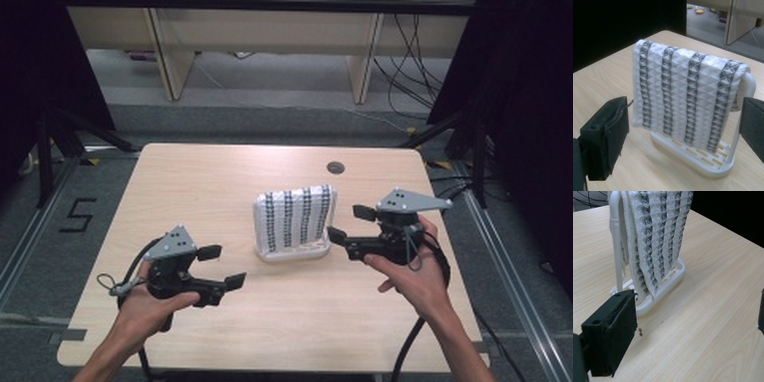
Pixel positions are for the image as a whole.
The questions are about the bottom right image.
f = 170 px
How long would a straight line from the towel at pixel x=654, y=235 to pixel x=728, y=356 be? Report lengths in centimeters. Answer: 20.6 centimeters
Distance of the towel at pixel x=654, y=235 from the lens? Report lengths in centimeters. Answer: 20.5 centimeters
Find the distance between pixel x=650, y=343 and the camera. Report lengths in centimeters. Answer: 25.9 centimeters
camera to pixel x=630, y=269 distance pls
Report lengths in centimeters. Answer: 19.9 centimeters
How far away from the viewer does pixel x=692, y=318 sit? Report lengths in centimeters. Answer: 29.9 centimeters
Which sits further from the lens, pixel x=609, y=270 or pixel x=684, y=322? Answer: pixel x=609, y=270
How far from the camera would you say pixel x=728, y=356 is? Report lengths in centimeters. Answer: 25.7 centimeters
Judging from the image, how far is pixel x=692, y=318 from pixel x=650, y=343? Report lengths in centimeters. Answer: 8.3 centimeters
